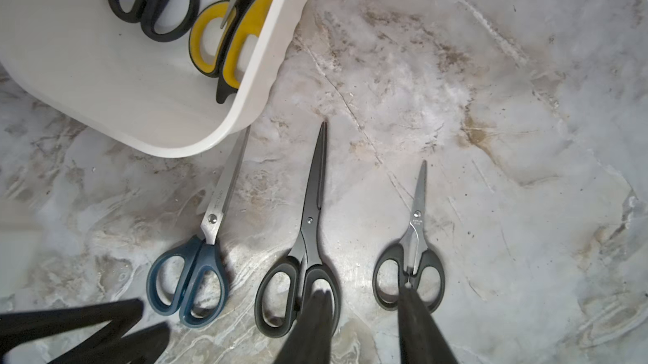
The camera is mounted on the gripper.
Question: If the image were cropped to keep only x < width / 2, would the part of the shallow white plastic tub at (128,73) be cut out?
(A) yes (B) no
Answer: (B)

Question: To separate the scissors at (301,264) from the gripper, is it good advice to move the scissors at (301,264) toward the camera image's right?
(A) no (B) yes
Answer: (A)

